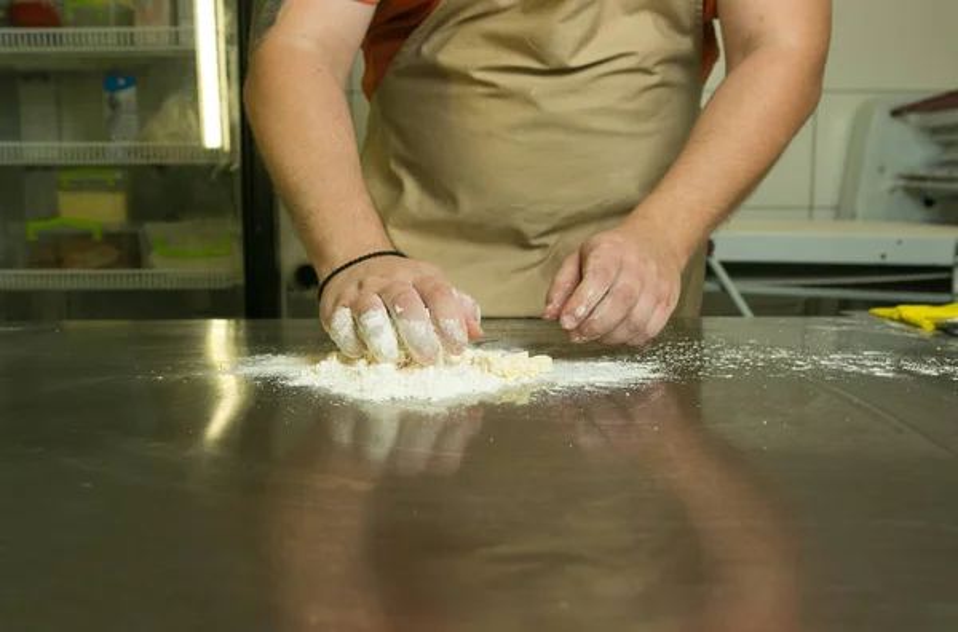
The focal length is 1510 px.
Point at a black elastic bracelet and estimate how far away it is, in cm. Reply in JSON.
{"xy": [353, 264], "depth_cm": 108.2}
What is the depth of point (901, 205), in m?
2.284
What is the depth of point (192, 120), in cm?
222.8
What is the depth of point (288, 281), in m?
2.317
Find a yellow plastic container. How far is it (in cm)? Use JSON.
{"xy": [91, 195], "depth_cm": 230.4}
